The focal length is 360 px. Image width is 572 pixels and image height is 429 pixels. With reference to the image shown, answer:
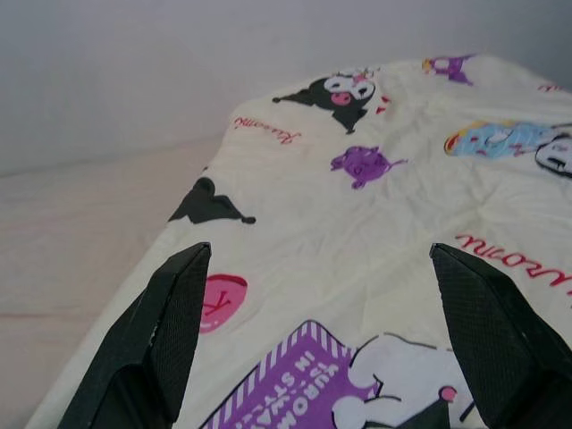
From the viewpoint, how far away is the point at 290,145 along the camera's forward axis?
25.38 inches

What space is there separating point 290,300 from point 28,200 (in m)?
0.847

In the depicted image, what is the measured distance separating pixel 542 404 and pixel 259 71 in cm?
88.4

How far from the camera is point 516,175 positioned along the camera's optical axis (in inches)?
16.45

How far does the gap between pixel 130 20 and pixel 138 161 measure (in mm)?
330

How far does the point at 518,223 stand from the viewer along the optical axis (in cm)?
34.8

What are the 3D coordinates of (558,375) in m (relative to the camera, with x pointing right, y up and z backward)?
(0.049, -0.030, -0.065)

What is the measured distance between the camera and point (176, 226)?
47.1cm

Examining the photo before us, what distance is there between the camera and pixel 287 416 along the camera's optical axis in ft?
0.768

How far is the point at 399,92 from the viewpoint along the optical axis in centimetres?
70.5

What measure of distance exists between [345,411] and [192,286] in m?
0.183

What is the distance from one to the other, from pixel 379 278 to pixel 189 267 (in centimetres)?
25.6

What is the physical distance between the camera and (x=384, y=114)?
2.159 ft

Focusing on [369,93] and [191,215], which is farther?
[369,93]

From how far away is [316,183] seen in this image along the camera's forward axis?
1.669 feet

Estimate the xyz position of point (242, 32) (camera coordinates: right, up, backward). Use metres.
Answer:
(-0.096, 0.410, -0.833)

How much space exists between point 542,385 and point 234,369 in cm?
24.2

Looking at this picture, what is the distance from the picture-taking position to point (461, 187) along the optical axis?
1.392ft

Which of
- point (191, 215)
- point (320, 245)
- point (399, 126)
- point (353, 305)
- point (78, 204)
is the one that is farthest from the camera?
point (78, 204)

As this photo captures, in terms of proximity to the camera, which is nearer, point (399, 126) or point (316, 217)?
point (316, 217)

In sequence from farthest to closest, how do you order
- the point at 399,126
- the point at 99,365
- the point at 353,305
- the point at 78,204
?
the point at 78,204, the point at 399,126, the point at 353,305, the point at 99,365

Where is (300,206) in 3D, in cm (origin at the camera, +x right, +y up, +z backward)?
(2.1, 0.5, -46.8)

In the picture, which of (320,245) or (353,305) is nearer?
(353,305)
